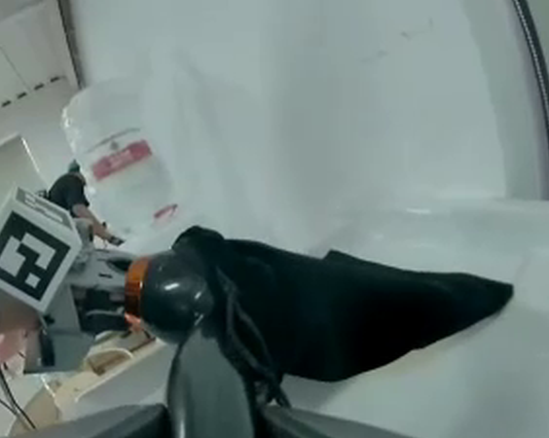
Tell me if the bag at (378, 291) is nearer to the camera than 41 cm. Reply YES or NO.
YES

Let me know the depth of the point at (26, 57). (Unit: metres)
2.109 m

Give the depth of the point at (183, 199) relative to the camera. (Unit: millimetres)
957 mm

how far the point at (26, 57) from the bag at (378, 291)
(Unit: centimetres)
351.7 cm

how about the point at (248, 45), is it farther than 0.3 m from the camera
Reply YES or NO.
YES

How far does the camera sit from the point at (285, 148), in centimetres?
61.5 cm

